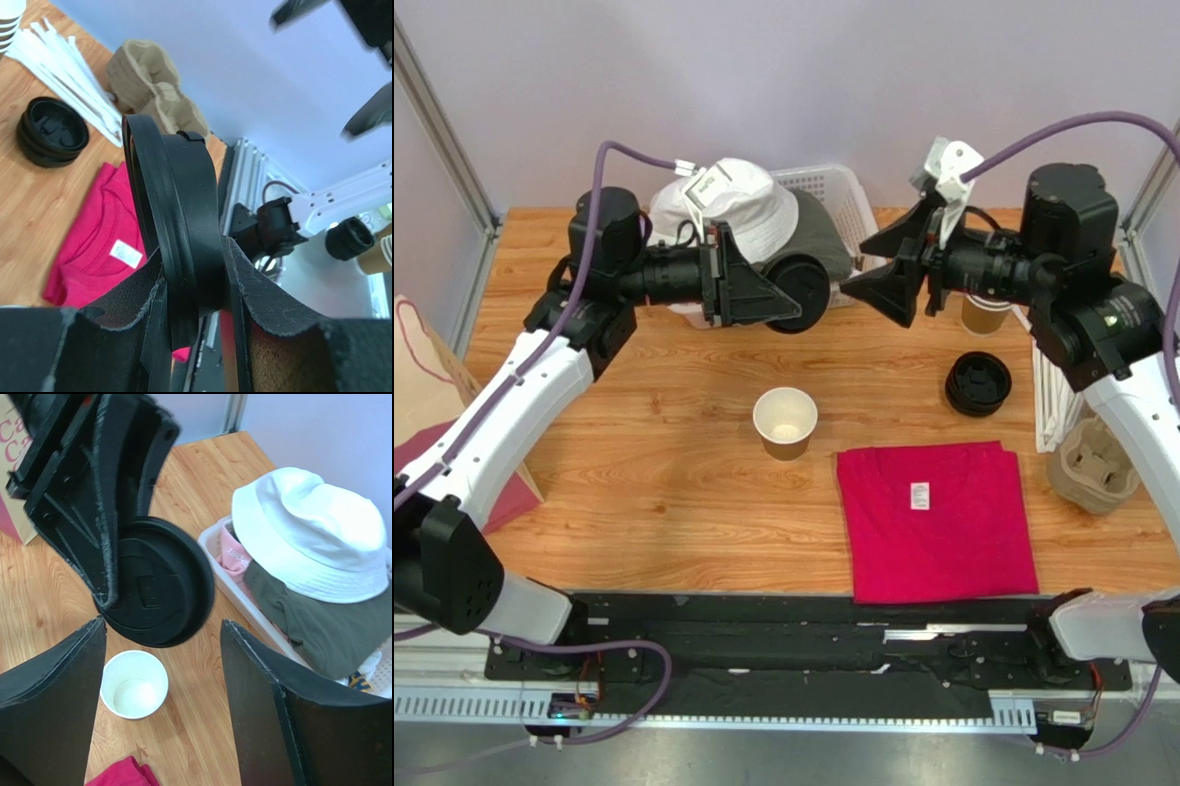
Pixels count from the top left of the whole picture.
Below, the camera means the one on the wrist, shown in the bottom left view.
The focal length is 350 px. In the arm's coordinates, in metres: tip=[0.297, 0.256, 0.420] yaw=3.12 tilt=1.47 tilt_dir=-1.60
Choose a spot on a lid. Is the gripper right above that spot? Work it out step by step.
Lid: at (159, 586)
Going straight down, the gripper lands at: (139, 761)
Error right in the picture: about 0.002 m
Error up in the picture: about 0.049 m
Picture right, in the arm's axes = (cos(yaw), sin(yaw)) = (cos(3.12), sin(3.12)) = (-1.000, 0.022)
Picture up, in the arm's axes = (-sin(yaw), cos(yaw)) = (-0.022, -1.000)
Move = error right * picture right + error up * picture up = 0.002 * (-1.000, 0.022) + 0.049 * (-0.022, -1.000) = (-0.003, -0.049) m
New position = tip + move = (0.297, 0.256) + (-0.003, -0.049) = (0.294, 0.207) m
Length of the move = sqrt((-0.003)^2 + (-0.049)^2) = 0.049 m
Lined up (within 0.02 m)? 0.049 >= 0.02, so no
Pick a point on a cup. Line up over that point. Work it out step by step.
Cup: at (134, 683)
Going straight down, the gripper lands at: (139, 761)
Error right in the picture: about -0.012 m
Error up in the picture: about 0.097 m
Picture right, in the arm's axes = (cos(yaw), sin(yaw)) = (cos(3.12), sin(3.12)) = (-1.000, 0.022)
Picture up, in the arm's axes = (-sin(yaw), cos(yaw)) = (-0.022, -1.000)
Move = error right * picture right + error up * picture up = -0.012 * (-1.000, 0.022) + 0.097 * (-0.022, -1.000) = (0.010, -0.097) m
New position = tip + move = (0.297, 0.256) + (0.010, -0.097) = (0.307, 0.159) m
Length of the move = sqrt(0.010^2 + (-0.097)^2) = 0.098 m
Lined up before the move (within 0.02 m)? 0.098 >= 0.02, so no
